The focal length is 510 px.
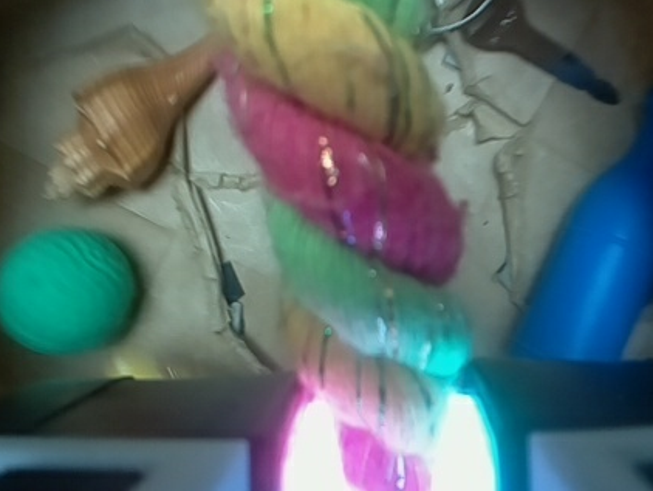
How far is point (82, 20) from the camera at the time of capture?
17.4 centimetres

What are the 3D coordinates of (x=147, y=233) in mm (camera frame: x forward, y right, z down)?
(184, -63, -4)

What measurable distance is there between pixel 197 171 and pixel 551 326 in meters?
0.129

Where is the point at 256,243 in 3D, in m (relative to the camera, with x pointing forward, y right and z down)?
(0.180, -0.025, -0.001)

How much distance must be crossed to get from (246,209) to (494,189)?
8.6 centimetres

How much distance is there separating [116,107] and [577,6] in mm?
153

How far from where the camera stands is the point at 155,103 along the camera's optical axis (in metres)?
0.162

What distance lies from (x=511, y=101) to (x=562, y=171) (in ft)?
0.098

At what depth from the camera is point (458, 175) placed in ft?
0.564

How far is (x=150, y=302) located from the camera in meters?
0.188

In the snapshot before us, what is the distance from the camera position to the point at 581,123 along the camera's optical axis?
166 mm

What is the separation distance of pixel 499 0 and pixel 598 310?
10.5cm

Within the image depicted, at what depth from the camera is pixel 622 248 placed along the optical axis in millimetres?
149

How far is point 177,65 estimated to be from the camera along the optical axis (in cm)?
16.8

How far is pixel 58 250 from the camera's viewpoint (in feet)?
0.509

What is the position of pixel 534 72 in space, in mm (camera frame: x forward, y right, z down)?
(166, 71, -59)

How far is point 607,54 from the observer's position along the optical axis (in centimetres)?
16.1
